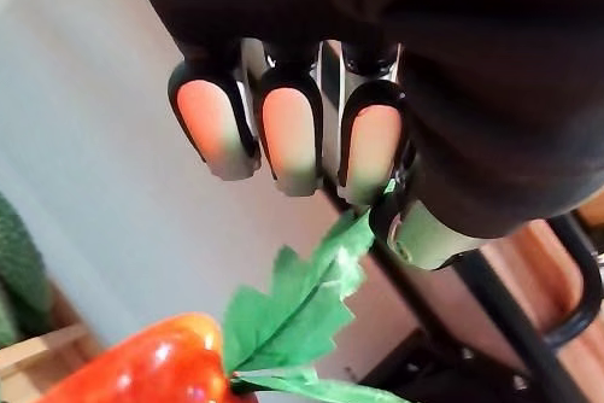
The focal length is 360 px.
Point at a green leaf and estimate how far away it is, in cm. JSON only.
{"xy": [287, 327], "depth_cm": 12.1}
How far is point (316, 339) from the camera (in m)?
0.121
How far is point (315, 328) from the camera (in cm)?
12.1
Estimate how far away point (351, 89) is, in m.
0.111
